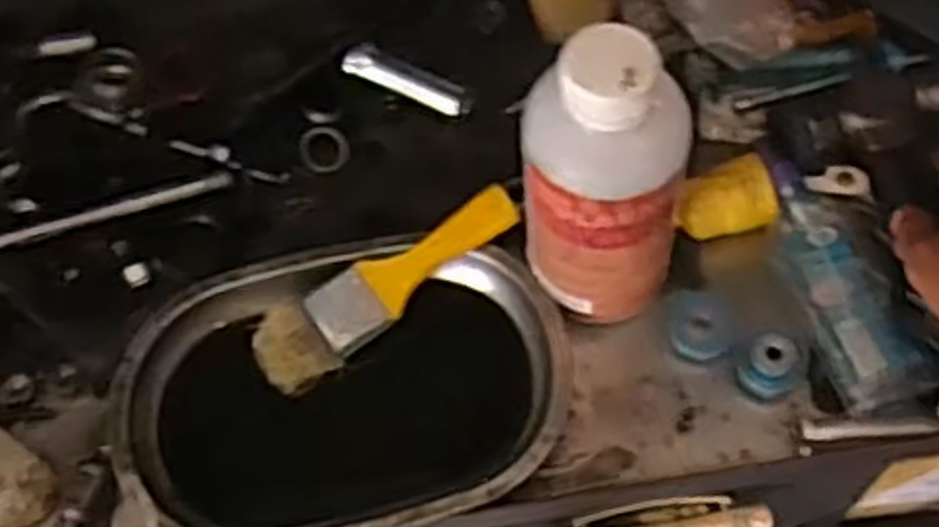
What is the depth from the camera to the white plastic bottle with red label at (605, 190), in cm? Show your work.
Edge pixels: (609, 22), (609, 323)
True size across the line of sight ≈ 14.0 cm
Size in the image = 323 - 22 = 301 px
Focal length ≈ 1150 px
Distance = focal length · true size / size in the image = 1150 · 14.0 / 301 = 53.5 cm
